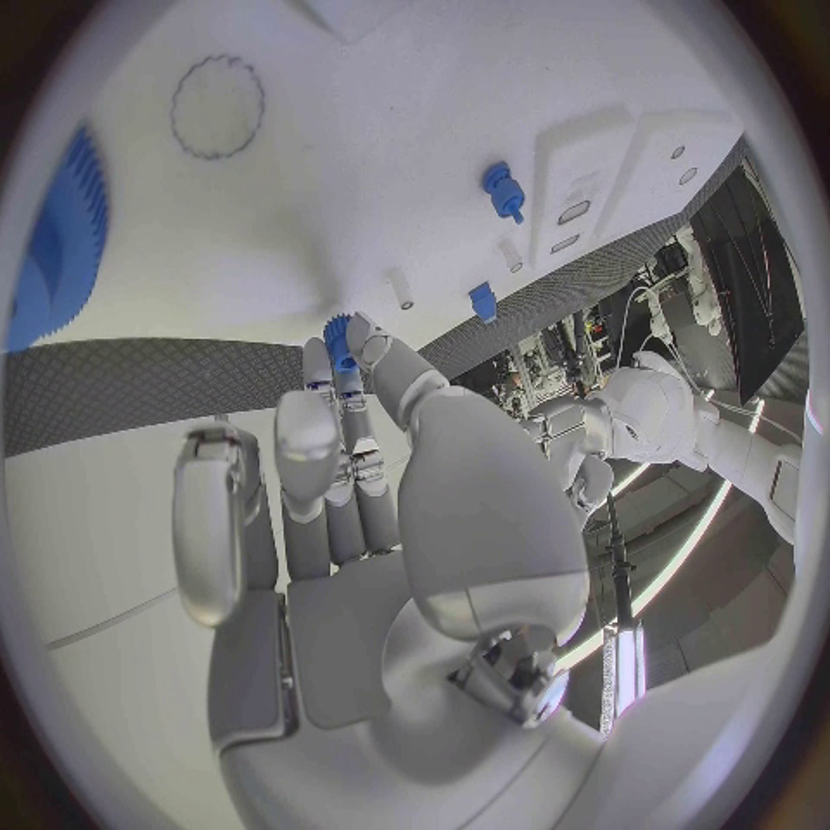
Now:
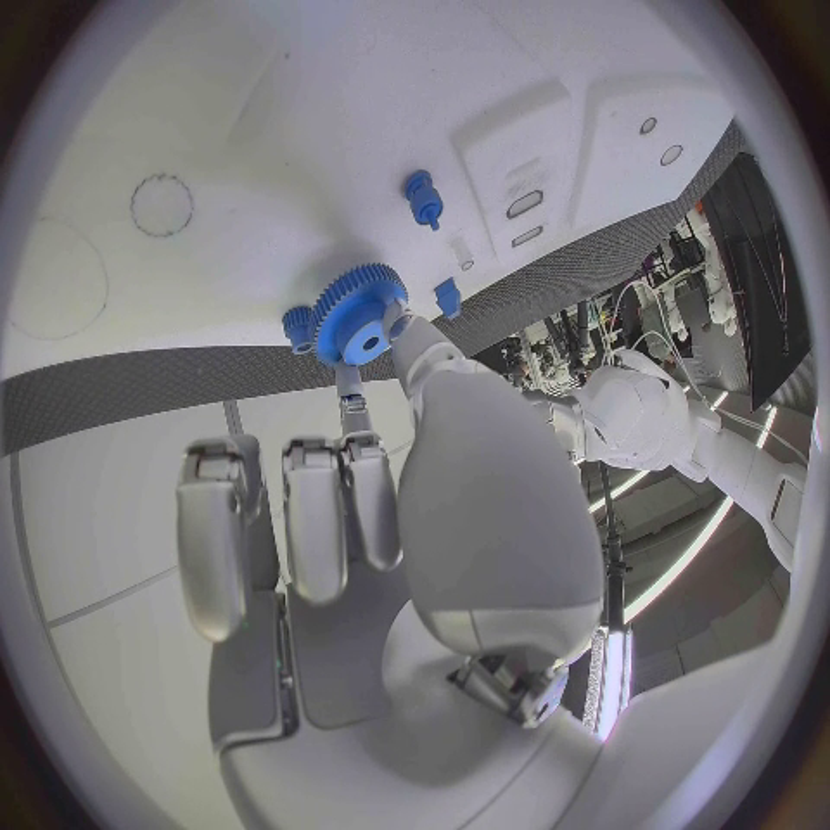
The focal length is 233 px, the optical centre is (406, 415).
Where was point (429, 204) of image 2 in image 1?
[513, 197]
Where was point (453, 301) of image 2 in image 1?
[490, 305]
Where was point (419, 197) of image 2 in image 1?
[502, 190]
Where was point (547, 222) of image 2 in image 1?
[584, 231]
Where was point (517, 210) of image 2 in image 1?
[567, 217]
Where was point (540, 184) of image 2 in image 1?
[591, 195]
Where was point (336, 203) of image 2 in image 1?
[422, 174]
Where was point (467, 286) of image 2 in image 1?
[501, 290]
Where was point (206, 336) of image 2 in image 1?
[226, 325]
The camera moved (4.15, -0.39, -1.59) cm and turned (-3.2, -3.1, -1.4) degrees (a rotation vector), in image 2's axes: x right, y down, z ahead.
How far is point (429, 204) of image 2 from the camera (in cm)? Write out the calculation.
Match in image 1: (513, 197)
Lens distortion: too large to triangulate
Depth by eye ~ 8.4 cm
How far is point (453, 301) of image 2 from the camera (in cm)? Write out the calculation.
Match in image 1: (490, 305)
Lens distortion: too large to triangulate
Depth by eye ~ 18.4 cm
